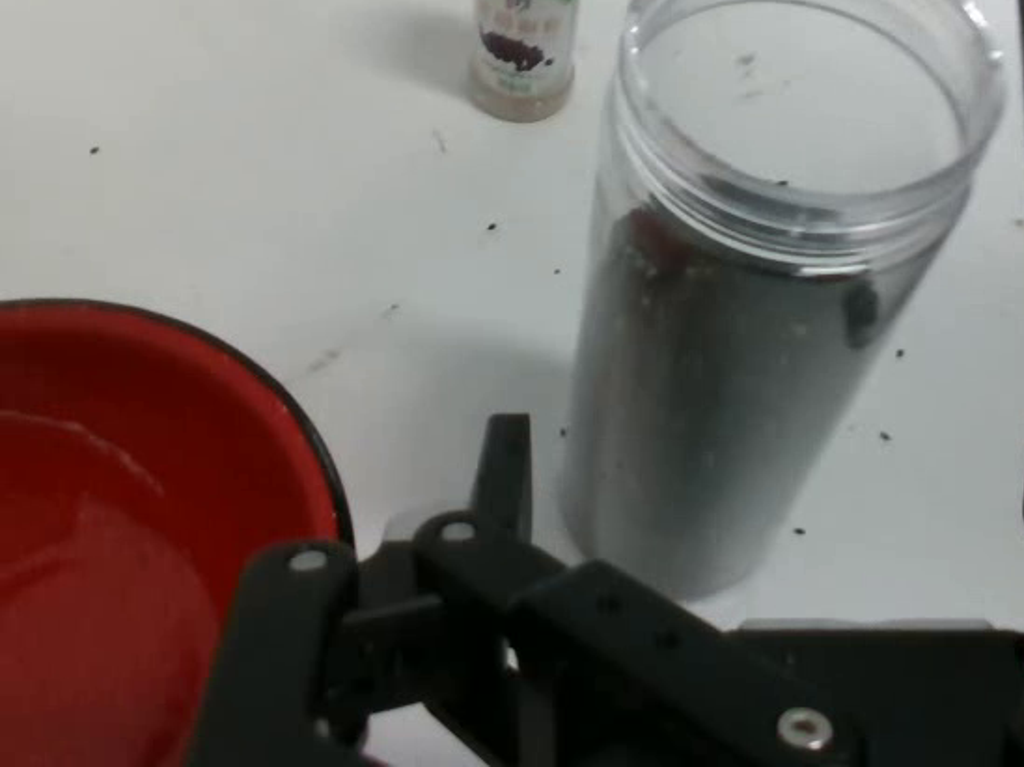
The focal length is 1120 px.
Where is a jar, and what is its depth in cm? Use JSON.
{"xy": [806, 103], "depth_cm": 19.5}
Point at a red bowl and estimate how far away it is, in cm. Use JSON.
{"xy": [159, 460], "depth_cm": 29.3}
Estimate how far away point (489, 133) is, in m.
0.400
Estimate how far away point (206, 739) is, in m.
0.098
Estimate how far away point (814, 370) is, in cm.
20.9
